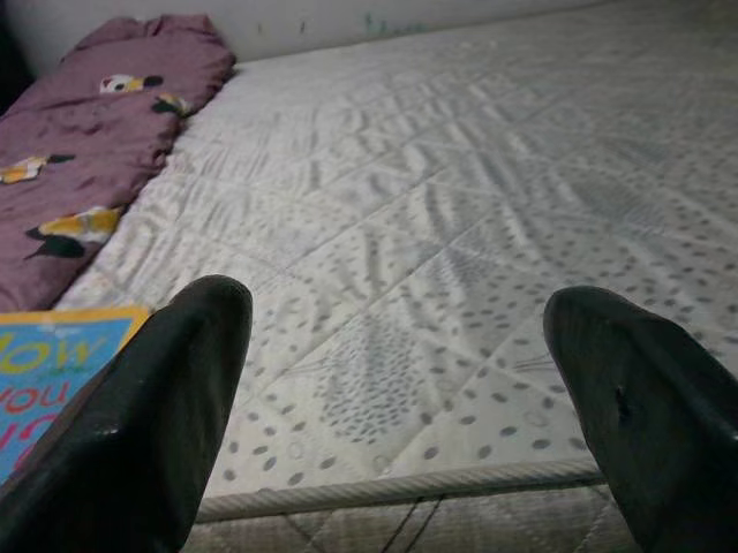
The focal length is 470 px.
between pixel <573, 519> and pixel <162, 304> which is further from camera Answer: It's pixel <162, 304>.
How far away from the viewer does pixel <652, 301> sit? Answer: The camera is 30.0 cm from pixel <652, 301>.
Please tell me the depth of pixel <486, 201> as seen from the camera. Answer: It's 44.5 cm away.
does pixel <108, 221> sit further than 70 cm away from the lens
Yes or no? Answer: no
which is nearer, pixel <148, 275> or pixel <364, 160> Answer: Pixel <148, 275> is nearer the lens.
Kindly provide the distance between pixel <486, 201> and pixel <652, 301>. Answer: Estimated: 18.5 cm.
